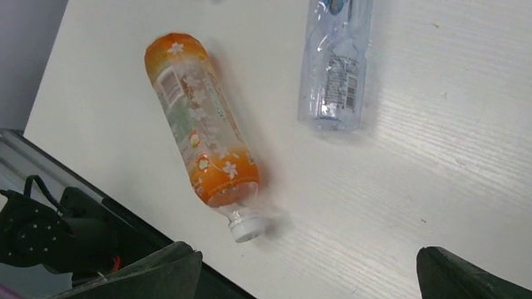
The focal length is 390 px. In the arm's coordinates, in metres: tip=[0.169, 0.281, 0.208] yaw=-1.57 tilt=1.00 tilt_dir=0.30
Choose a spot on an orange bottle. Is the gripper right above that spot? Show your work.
Orange bottle: at (220, 162)
Going straight down, the gripper lands at: (404, 238)
Error right in the picture: about -0.151 m
Error up in the picture: about 0.066 m
Picture right, in the arm's axes = (cos(yaw), sin(yaw)) = (cos(-1.57), sin(-1.57)) = (0.001, -1.000)
Picture up, in the arm's axes = (-sin(yaw), cos(yaw)) = (1.000, 0.001)
Move = error right * picture right + error up * picture up = -0.151 * (0.001, -1.000) + 0.066 * (1.000, 0.001) = (0.066, 0.151) m
New position = tip + move = (0.169, 0.281) + (0.066, 0.151) = (0.235, 0.432) m
Length of the move = sqrt(0.066^2 + 0.151^2) = 0.165 m
Lined up (within 0.02 m)? 0.165 >= 0.02, so no
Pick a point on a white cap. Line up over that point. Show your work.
White cap: at (248, 226)
Going straight down, the gripper lands at: (404, 238)
Error right in the picture: about -0.132 m
Error up in the picture: about 0.010 m
Picture right, in the arm's axes = (cos(yaw), sin(yaw)) = (cos(-1.57), sin(-1.57)) = (0.001, -1.000)
Picture up, in the arm's axes = (-sin(yaw), cos(yaw)) = (1.000, 0.001)
Move = error right * picture right + error up * picture up = -0.132 * (0.001, -1.000) + 0.010 * (1.000, 0.001) = (0.010, 0.132) m
New position = tip + move = (0.169, 0.281) + (0.010, 0.132) = (0.179, 0.413) m
Length of the move = sqrt(0.010^2 + 0.132^2) = 0.132 m
Lined up to begin with (within 0.02 m)? 0.132 >= 0.02, so no
